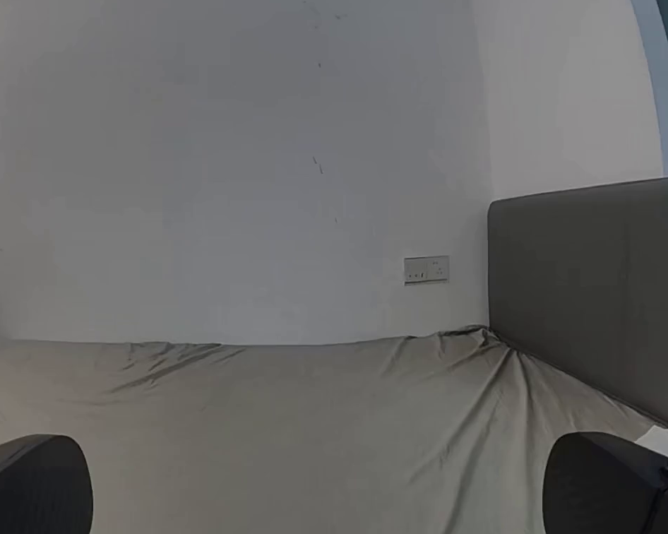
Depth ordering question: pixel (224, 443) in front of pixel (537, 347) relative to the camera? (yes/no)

Yes.

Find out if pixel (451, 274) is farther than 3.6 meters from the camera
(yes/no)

No.

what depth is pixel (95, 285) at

1.37 meters.

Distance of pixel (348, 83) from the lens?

1.39 meters.

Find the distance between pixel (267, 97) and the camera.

1.37 meters.

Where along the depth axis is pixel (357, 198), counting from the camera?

1.43 meters.

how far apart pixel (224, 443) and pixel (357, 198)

0.97 meters.

